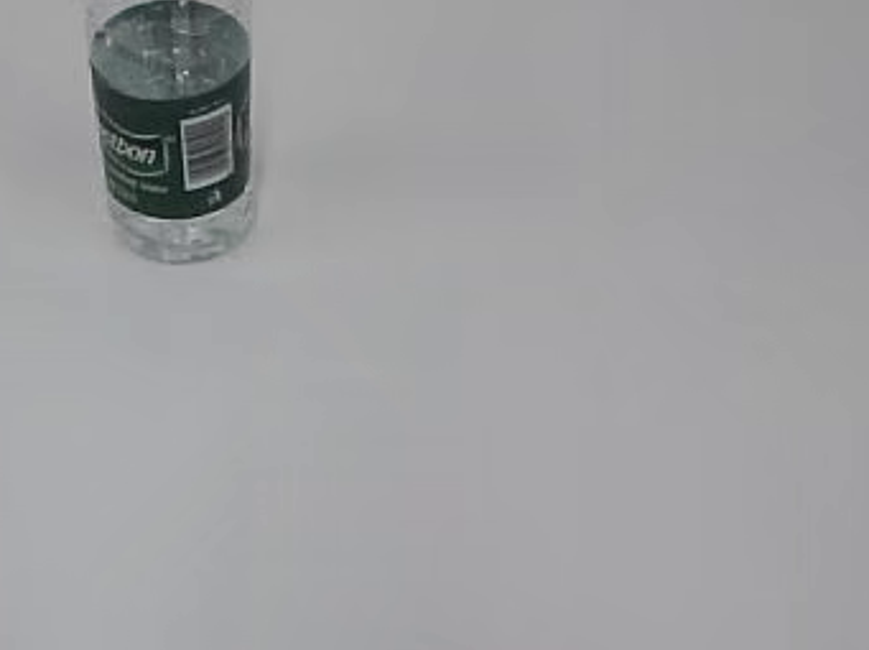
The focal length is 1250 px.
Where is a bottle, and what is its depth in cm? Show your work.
Position in the image: (169, 6)
Edges: (95, 100), (248, 96)
Size in pixels = √((248 - 95)² + (100 - 96)²) = 153 px
Physical size ≈ 5.5 cm
Distance from the camera = focal length · physical size / size in pixels = 1250 · 5.5 / 153 = 44.9 cm
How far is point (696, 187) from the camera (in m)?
0.525
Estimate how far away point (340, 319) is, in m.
0.480
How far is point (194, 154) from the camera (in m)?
0.454
